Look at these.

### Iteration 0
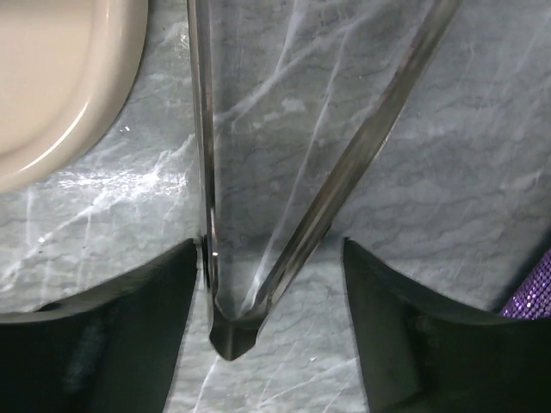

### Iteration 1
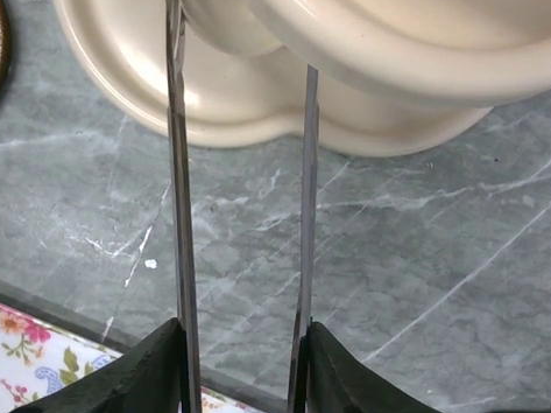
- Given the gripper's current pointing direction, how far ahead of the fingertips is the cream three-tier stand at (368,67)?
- 1.0 inches.
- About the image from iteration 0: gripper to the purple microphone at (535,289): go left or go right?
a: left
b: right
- b: right
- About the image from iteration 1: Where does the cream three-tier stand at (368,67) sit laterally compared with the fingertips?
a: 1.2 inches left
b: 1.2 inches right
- b: 1.2 inches right
